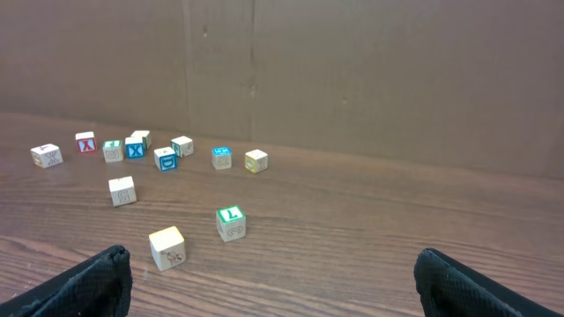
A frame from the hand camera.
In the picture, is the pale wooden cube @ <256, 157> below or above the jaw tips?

above

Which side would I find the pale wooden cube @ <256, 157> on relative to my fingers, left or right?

left

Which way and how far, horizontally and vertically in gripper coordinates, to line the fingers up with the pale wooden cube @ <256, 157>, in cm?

left: 4.5; down: 14.0

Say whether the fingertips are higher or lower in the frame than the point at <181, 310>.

higher

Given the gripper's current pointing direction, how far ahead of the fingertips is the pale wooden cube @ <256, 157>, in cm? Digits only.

39.2

